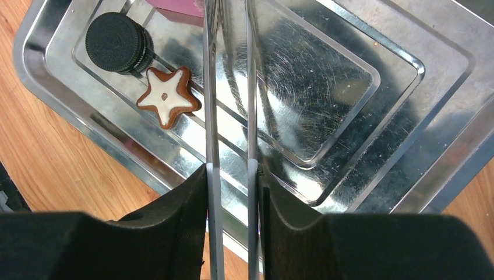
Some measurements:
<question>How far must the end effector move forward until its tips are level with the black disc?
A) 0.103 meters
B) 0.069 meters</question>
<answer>A)</answer>
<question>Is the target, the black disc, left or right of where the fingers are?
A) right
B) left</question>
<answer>B)</answer>
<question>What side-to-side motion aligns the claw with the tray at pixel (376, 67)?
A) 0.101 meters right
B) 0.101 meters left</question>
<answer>A)</answer>
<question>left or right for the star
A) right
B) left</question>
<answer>B)</answer>
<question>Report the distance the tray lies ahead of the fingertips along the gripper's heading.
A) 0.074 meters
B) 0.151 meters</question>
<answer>A)</answer>
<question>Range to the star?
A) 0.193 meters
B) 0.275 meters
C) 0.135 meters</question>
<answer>A)</answer>
